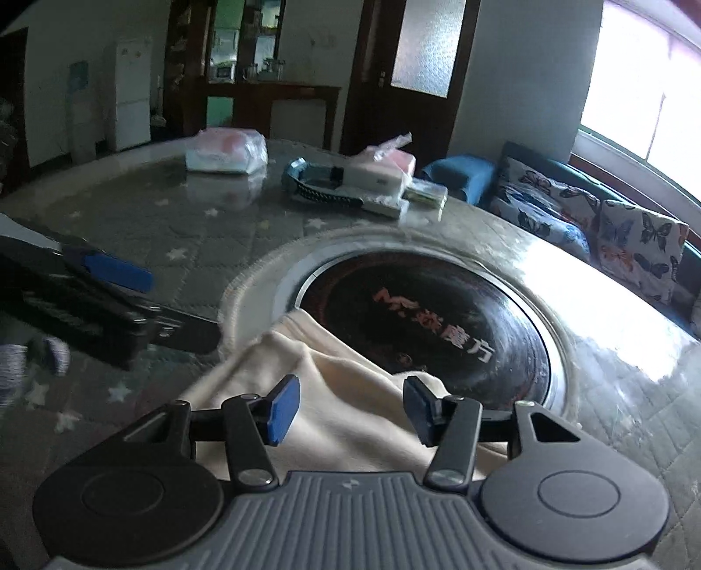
Prompt: Depth to the garment seen at (351, 395), please. Measure in cm. Roughly is fine. Digits only.
Response: 18

Prompt: depth of the spot at (585, 238)
Measure in cm. Roughly is fine. Digits only.
Response: 143

Prompt: What is the depth value of the spot at (283, 256)? Measure in cm. Roughly is fine. Digits only.
Response: 31

